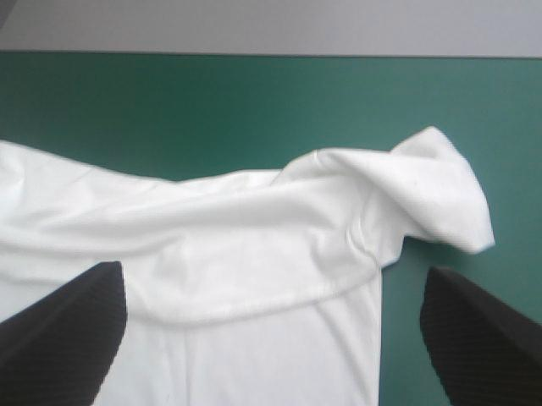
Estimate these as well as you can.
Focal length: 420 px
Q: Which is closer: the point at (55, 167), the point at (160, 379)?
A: The point at (160, 379)
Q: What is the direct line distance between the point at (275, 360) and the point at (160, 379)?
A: 9 cm
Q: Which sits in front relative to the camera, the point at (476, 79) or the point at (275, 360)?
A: The point at (275, 360)
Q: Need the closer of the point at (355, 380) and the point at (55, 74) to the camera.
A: The point at (355, 380)
